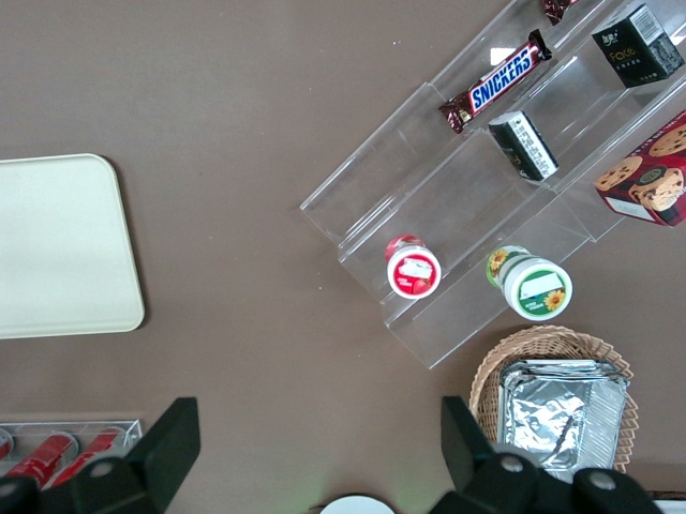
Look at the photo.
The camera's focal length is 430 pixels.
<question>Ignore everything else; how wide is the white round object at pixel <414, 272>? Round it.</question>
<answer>approximately 5 cm</answer>
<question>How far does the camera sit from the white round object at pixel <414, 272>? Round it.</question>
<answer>approximately 38 cm</answer>
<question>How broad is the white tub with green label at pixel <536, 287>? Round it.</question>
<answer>approximately 5 cm</answer>
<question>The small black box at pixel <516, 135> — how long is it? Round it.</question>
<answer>approximately 8 cm</answer>
